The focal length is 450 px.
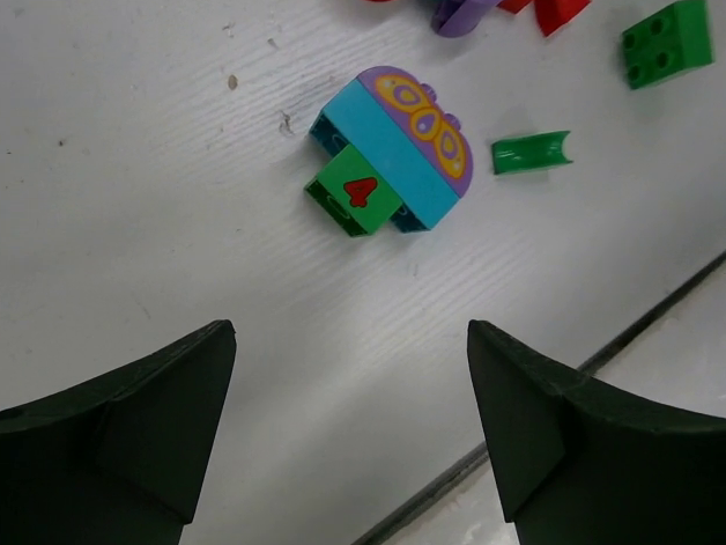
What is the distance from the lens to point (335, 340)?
0.681 ft

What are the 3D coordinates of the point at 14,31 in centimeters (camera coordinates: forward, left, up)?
(17.0, 13.0, 9.0)

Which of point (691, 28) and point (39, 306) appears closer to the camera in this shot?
point (39, 306)

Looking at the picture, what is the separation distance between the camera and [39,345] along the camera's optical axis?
0.176 metres

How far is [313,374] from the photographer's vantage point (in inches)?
8.08

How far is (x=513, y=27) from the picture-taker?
22.6 centimetres

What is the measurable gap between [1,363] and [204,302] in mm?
78

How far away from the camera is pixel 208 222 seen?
191mm

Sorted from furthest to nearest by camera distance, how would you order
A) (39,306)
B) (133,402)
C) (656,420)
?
(39,306)
(133,402)
(656,420)

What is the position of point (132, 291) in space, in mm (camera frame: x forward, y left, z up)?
(184, 94, -8)

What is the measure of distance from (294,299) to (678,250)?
0.732 ft

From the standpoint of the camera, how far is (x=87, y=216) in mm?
179

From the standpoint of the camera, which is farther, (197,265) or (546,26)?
(546,26)

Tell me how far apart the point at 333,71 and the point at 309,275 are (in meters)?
0.092

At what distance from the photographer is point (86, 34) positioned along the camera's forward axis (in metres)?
0.176

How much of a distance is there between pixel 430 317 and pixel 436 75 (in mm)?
115

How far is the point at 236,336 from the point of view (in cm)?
19.6

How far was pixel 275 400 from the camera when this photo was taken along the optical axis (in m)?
0.201

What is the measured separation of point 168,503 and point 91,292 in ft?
0.364

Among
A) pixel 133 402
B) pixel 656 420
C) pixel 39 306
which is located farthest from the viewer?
pixel 39 306

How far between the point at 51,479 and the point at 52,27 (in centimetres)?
18.0

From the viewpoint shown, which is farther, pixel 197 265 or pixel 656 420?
pixel 197 265

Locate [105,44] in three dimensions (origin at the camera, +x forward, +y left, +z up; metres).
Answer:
(0.178, 0.101, 0.090)
